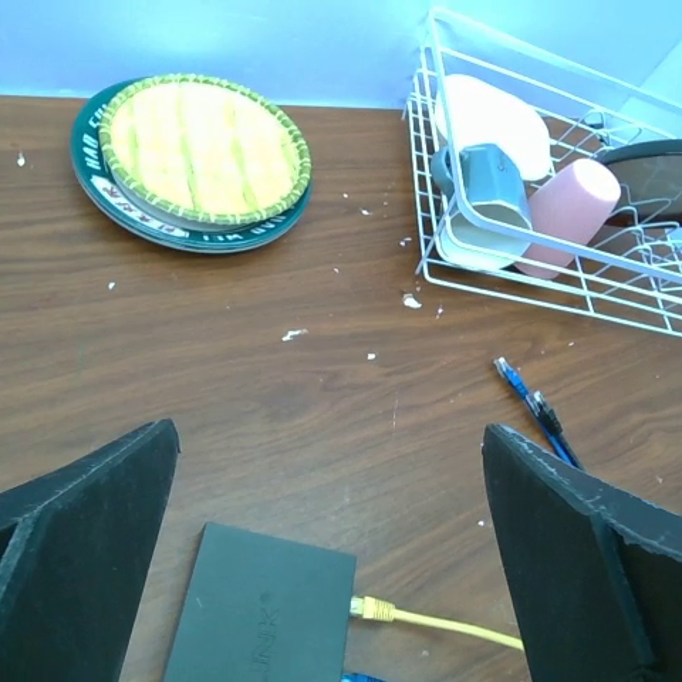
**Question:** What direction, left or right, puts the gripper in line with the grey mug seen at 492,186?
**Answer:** right

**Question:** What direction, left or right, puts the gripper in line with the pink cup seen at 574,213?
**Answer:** right

